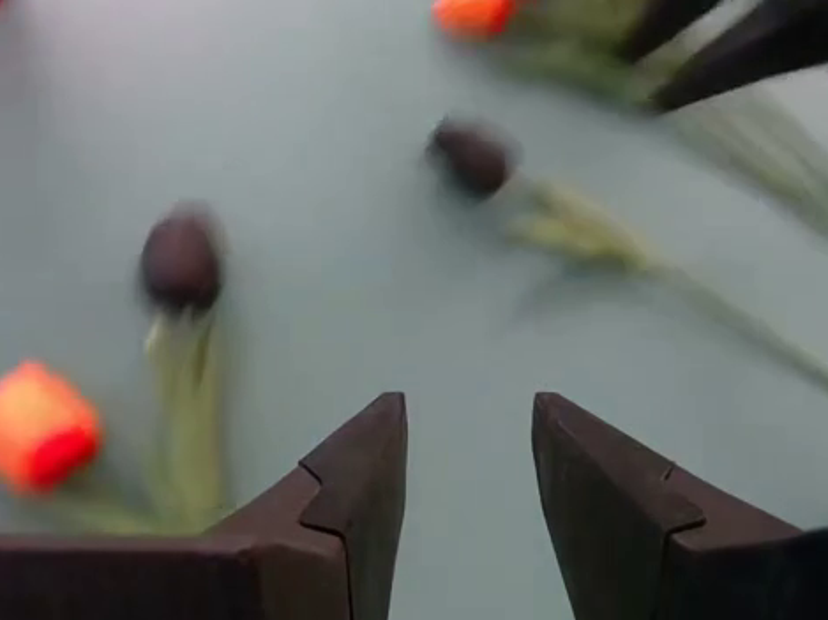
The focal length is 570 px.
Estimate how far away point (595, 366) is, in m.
0.314
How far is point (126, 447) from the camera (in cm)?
23.1
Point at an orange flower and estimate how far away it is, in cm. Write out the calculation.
Location: (32, 424)
Endpoints: (0, 380), (70, 476)
Size in the image = sqrt((70 - 0)^2 + (476 - 380)^2) = 119 px
Physical size ≈ 4.6 cm
Depth = focal length * physical size / size in the image = 570 * 4.6 / 119 = 22.0 cm
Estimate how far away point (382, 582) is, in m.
0.079
